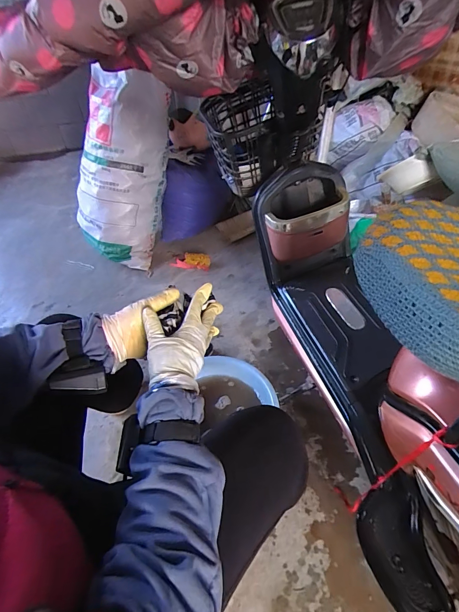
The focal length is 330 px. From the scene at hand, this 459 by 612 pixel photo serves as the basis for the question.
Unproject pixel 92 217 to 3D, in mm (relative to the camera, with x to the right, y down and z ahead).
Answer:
(-583, -376, 1402)

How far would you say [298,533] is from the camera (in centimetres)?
76.8

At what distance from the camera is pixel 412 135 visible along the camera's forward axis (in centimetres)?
133.2

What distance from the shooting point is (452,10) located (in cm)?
51.2

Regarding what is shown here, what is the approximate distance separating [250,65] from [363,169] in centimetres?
94.6

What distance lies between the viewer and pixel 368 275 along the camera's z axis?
1.577ft

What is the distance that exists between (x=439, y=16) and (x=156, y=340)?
65.9 centimetres

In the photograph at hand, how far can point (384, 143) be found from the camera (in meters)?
1.419

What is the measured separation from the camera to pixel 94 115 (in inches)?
49.45

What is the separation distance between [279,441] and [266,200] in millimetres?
618

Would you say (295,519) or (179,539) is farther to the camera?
(295,519)

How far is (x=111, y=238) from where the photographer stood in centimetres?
143.0

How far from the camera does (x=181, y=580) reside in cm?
27.0

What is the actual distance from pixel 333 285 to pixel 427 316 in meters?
0.549

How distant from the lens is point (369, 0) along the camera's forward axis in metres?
0.541

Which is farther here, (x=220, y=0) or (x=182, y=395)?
(x=220, y=0)

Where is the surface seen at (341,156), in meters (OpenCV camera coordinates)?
(0.531, -0.706, 1.563)

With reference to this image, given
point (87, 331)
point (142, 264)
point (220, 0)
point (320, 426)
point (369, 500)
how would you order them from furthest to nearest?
point (142, 264) > point (320, 426) > point (369, 500) > point (220, 0) > point (87, 331)

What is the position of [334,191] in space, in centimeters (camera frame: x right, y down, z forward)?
(28.5, -31.0, 89.6)

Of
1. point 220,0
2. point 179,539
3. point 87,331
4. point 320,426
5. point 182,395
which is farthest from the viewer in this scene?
point 320,426

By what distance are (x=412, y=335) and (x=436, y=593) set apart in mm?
442

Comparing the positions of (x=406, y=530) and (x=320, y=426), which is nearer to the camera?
(x=406, y=530)

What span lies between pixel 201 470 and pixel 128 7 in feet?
2.056
